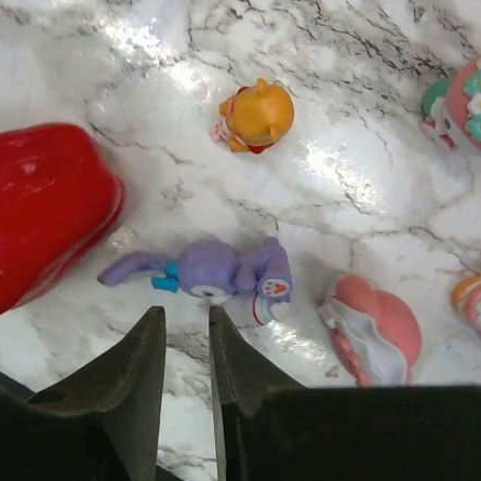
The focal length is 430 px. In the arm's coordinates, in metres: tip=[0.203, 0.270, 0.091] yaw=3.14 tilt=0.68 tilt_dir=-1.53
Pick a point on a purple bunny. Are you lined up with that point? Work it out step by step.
Purple bunny: pixel (209, 269)
Going straight down, the gripper lands at: (194, 284)
Error right in the picture ≈ 0.007 m
Error up in the picture ≈ 0.008 m
Picture right, in the arm's axes = (cos(yaw), sin(yaw)) = (cos(3.14), sin(3.14)) = (-1.000, 0.002)
Picture up, in the arm's axes = (-sin(yaw), cos(yaw)) = (-0.002, -1.000)
Move = error right × picture right + error up × picture up = 0.007 × (-1.000, 0.002) + 0.008 × (-0.002, -1.000) = (-0.007, -0.008) m
Goal = tip + move = (0.203, 0.270) + (-0.007, -0.008) = (0.196, 0.262) m
Distance to move = √((-0.007)² + (-0.008)²) = 0.011 m
Lined up (within 0.02 m)? 0.011 < 0.02, so yes
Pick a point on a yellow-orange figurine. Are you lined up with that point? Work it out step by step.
Yellow-orange figurine: pixel (257, 116)
Going straight down, the gripper lands at: (194, 284)
Error right in the picture ≈ 0.027 m
Error up in the picture ≈ 0.072 m
Picture right, in the arm's axes = (cos(yaw), sin(yaw)) = (cos(3.14), sin(3.14)) = (-1.000, 0.002)
Picture up, in the arm's axes = (-sin(yaw), cos(yaw)) = (-0.002, -1.000)
Move = error right × picture right + error up × picture up = 0.027 × (-1.000, 0.002) + 0.072 × (-0.002, -1.000) = (-0.027, -0.072) m
Goal = tip + move = (0.203, 0.270) + (-0.027, -0.072) = (0.176, 0.198) m
Distance to move = √((-0.027)² + (-0.072)²) = 0.077 m
Lined up (within 0.02 m)? 0.077 ≥ 0.02, so no
